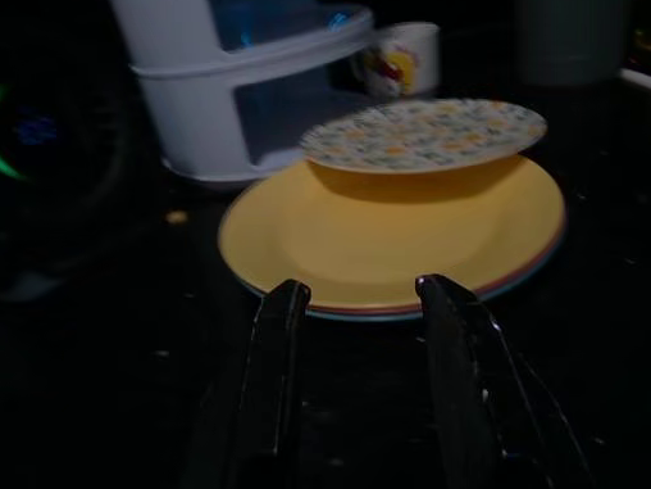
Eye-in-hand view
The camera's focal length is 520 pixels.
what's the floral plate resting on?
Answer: the yellow plate
Distance from camera: which is greater, the white stacked drawers at (x=235, y=46) or the yellow plate at (x=387, y=241)?
Answer: the white stacked drawers
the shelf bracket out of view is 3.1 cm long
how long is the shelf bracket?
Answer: the shelf bracket is 3.1 cm long.
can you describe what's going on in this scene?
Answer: a gripper with two dark fingers is pointed at some plates on a black surface, with a floral one tilted on top of a yellow one. behind them there's a white tiered container and a mug with a colourful design.
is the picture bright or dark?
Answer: pretty dark
Quick one: depth of the small patterned plate at (x=427, y=134)? Round it.
Answer: 43 centimeters or so.
